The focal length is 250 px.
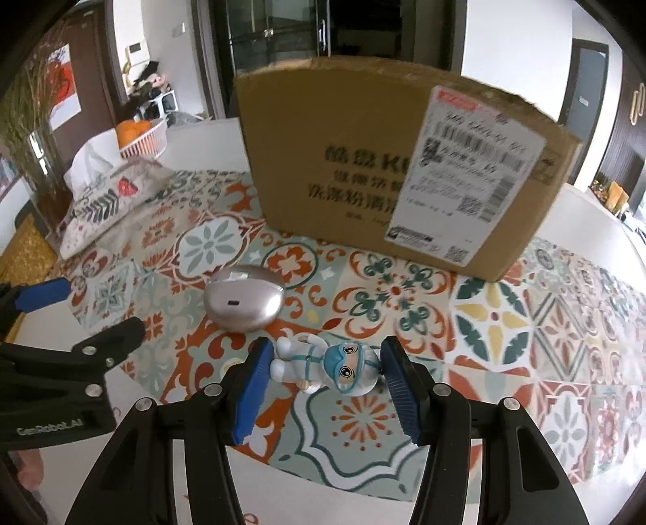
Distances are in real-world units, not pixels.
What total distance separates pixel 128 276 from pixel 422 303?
29.6 cm

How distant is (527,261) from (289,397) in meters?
0.27

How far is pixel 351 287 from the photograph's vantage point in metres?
0.20

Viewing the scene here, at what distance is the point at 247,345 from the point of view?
16.8 centimetres

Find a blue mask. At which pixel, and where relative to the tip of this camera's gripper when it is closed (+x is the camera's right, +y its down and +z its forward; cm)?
[326,364], offset (-0.1, 0.1, -2.5)

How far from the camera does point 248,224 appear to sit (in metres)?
0.25

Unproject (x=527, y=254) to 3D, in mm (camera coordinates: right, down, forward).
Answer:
(229, -27, 214)

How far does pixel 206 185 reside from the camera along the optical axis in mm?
308

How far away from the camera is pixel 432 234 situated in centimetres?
17.5

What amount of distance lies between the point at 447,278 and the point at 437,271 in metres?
0.01

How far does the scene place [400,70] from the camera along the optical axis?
0.10 m

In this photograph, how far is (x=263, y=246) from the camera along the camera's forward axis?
226mm

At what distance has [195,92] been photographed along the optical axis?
119.7 centimetres

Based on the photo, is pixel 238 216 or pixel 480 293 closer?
pixel 480 293

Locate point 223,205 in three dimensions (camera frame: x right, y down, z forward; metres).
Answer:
(-0.124, -0.088, 0.272)

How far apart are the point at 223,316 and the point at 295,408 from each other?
0.251ft

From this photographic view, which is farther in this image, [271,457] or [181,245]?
[181,245]

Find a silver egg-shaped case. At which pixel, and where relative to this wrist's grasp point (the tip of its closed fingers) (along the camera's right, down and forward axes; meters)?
(242, 301), offset (-0.057, -0.022, 0.028)

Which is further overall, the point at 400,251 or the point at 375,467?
the point at 400,251

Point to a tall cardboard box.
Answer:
(388, 177)
